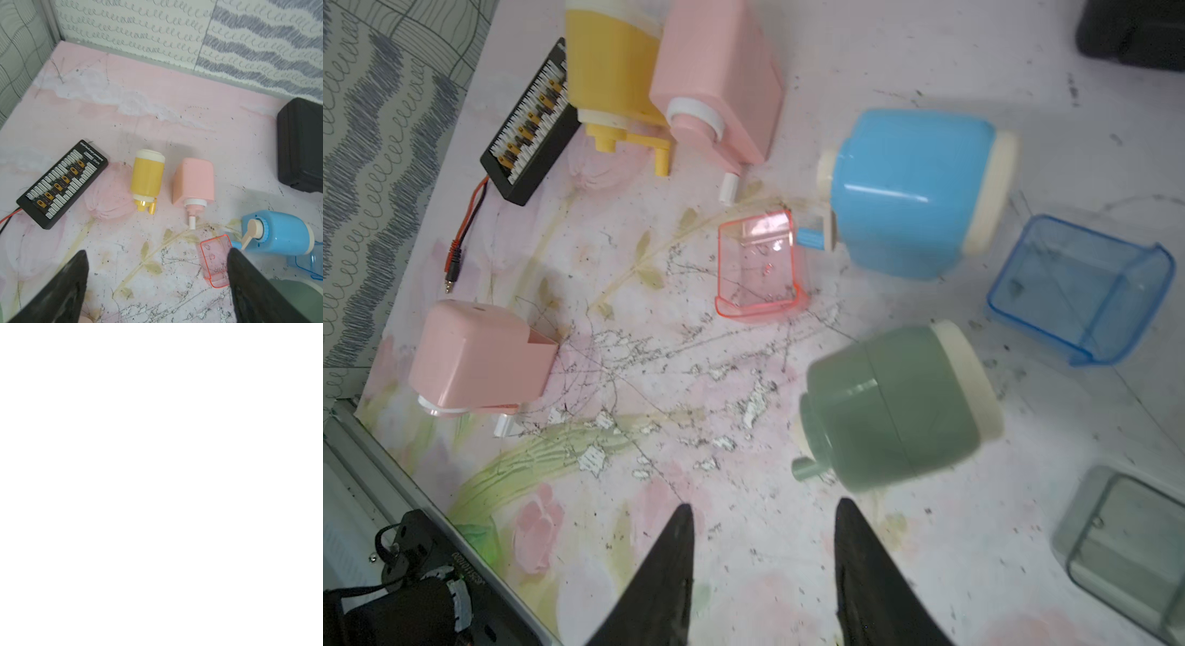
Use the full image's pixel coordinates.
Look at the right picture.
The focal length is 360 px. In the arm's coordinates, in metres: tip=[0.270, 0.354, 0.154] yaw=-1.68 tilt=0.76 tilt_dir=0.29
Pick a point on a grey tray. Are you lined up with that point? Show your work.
Grey tray: at (1164, 554)
Going straight down, the gripper lands at: (840, 455)
Offset right in the picture: about 0.145 m
Offset up in the picture: about -0.033 m
Picture right, in the arm's axes = (cos(yaw), sin(yaw)) = (cos(-1.68), sin(-1.68)) = (-0.109, -0.994)
Picture up, in the arm's axes = (-sin(yaw), cos(yaw)) = (0.994, -0.109)
Move = offset right * picture right + offset up * picture up = 0.145 * (-0.109, -0.994) + (-0.033) * (0.994, -0.109) = (-0.049, -0.141) m
New position = tip + move = (0.270, 0.354) + (-0.049, -0.141) = (0.221, 0.213) m
Distance to move = sqrt((-0.049)^2 + (-0.141)^2) = 0.149 m
Lined up (within 0.02 m)? 0.149 >= 0.02, so no
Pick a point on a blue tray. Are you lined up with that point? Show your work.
Blue tray: at (1081, 286)
Going straight down, the gripper lands at: (840, 455)
Offset right in the picture: about 0.129 m
Offset up in the picture: about 0.086 m
Picture right, in the arm's axes = (cos(yaw), sin(yaw)) = (cos(-1.68), sin(-1.68)) = (-0.109, -0.994)
Picture up, in the arm's axes = (-sin(yaw), cos(yaw)) = (0.994, -0.109)
Move = offset right * picture right + offset up * picture up = 0.129 * (-0.109, -0.994) + 0.086 * (0.994, -0.109) = (0.071, -0.138) m
New position = tip + move = (0.270, 0.354) + (0.071, -0.138) = (0.341, 0.216) m
Distance to move = sqrt(0.071^2 + (-0.138)^2) = 0.155 m
Lined up (within 0.02 m)? 0.155 >= 0.02, so no
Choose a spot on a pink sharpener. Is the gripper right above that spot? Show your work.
Pink sharpener: at (476, 358)
Going straight down, the gripper lands at: (840, 455)
Offset right in the picture: about -0.243 m
Offset up in the picture: about 0.057 m
Picture right, in the arm's axes = (cos(yaw), sin(yaw)) = (cos(-1.68), sin(-1.68)) = (-0.109, -0.994)
Picture up, in the arm's axes = (-sin(yaw), cos(yaw)) = (0.994, -0.109)
Move = offset right * picture right + offset up * picture up = -0.243 * (-0.109, -0.994) + 0.057 * (0.994, -0.109) = (0.083, 0.235) m
New position = tip + move = (0.270, 0.354) + (0.083, 0.235) = (0.353, 0.589) m
Distance to move = sqrt(0.083^2 + 0.235^2) = 0.249 m
Lined up (within 0.02 m)? 0.249 >= 0.02, so no
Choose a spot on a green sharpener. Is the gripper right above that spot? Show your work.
Green sharpener: at (890, 402)
Going straight down, the gripper lands at: (840, 455)
Offset right in the picture: about 0.033 m
Offset up in the picture: about 0.030 m
Picture right, in the arm's axes = (cos(yaw), sin(yaw)) = (cos(-1.68), sin(-1.68)) = (-0.109, -0.994)
Picture up, in the arm's axes = (-sin(yaw), cos(yaw)) = (0.994, -0.109)
Move = offset right * picture right + offset up * picture up = 0.033 * (-0.109, -0.994) + 0.030 * (0.994, -0.109) = (0.026, -0.036) m
New position = tip + move = (0.270, 0.354) + (0.026, -0.036) = (0.296, 0.318) m
Distance to move = sqrt(0.026^2 + (-0.036)^2) = 0.044 m
Lined up (within 0.02 m)? 0.044 >= 0.02, so no
